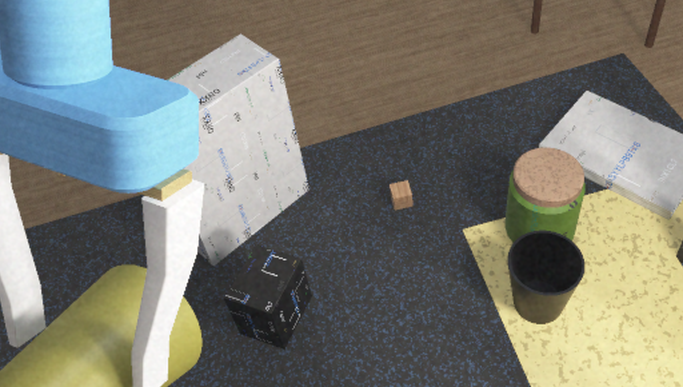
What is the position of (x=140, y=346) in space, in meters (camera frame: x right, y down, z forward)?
(-0.092, 0.070, 0.343)

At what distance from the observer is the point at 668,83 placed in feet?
7.025

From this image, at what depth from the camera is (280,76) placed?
762mm

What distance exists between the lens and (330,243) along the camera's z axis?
86.4 cm

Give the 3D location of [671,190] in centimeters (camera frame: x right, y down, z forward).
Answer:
(40.1, -0.4, 83.2)

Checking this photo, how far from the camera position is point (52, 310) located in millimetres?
852

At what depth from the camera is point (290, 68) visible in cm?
237.1

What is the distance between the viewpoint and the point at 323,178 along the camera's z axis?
92.8 cm

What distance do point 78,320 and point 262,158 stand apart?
0.456m

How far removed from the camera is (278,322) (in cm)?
74.6

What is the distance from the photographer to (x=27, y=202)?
212.9cm
